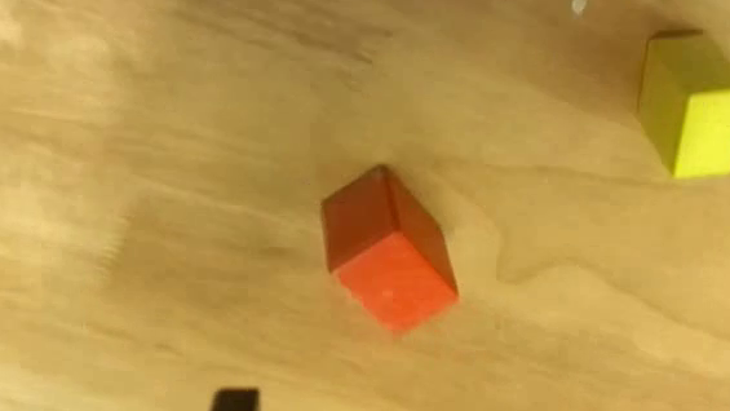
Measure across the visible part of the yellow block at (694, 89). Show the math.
Real span: about 4.5 cm
Opposite edges: (694, 31), (694, 177)
Span in pixels = 177 - 31 = 146 px
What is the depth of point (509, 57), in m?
0.291
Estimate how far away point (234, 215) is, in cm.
32.1
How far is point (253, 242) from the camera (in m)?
0.330
